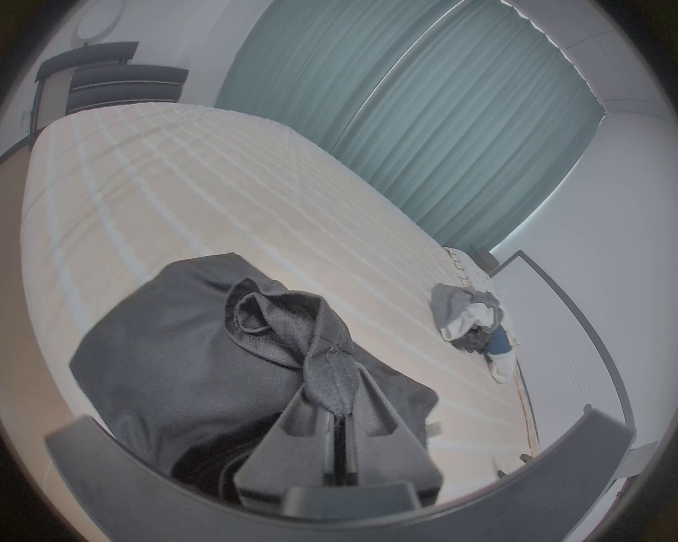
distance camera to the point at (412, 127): 116.4 centimetres
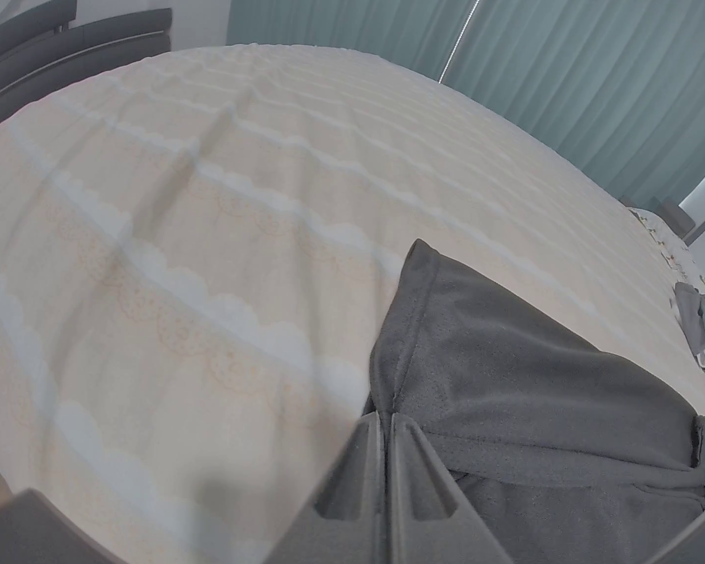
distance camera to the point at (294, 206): 15.7 centimetres
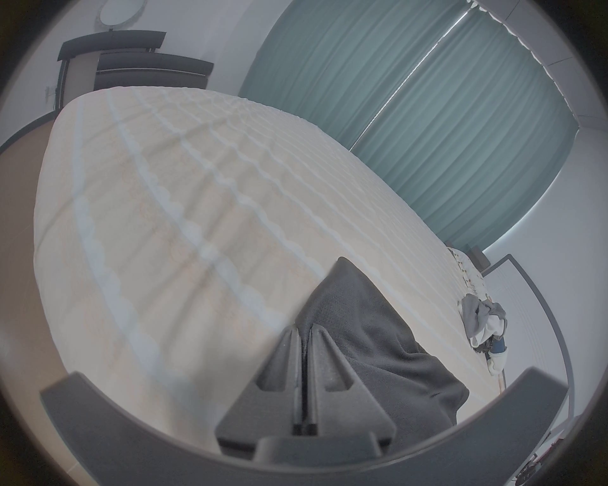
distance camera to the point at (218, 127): 26.5 centimetres
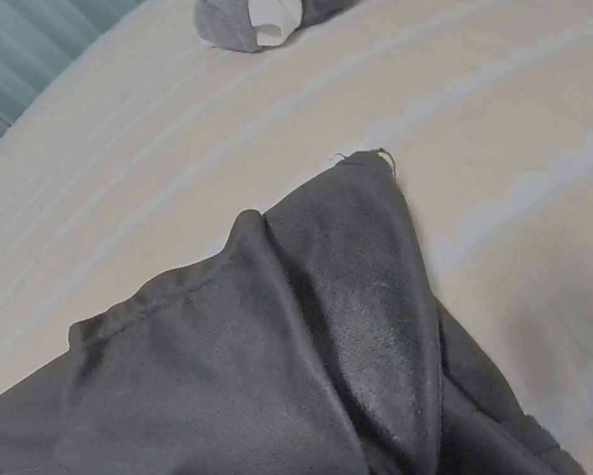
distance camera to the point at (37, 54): 112.4 centimetres
